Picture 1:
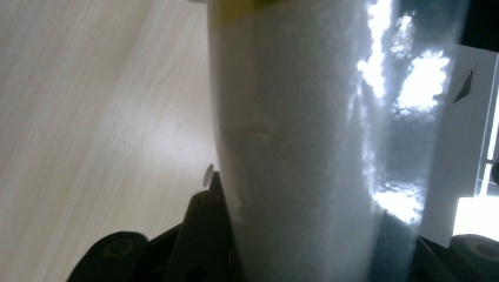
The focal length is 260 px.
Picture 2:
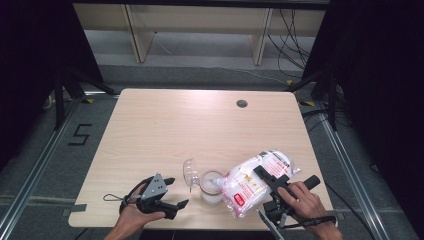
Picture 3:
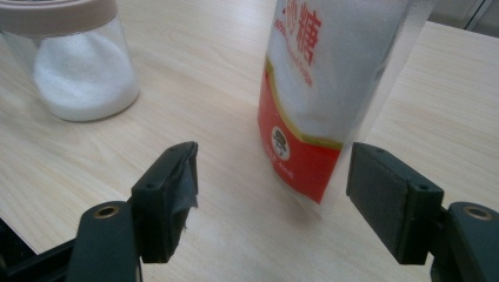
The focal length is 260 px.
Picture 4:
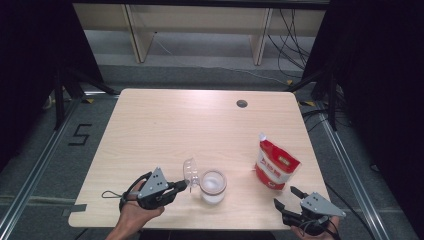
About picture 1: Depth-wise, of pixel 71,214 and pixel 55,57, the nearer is pixel 55,57.
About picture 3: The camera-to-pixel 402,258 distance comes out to 7.1 centimeters.
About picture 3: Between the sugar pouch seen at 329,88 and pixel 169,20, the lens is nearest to the sugar pouch seen at 329,88.
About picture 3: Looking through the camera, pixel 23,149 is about 19.8 centimeters away.
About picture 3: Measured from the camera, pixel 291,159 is 15.9 centimeters away.
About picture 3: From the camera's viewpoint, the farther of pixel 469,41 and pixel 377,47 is pixel 469,41.
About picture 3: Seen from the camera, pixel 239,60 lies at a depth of 30.4 centimeters.
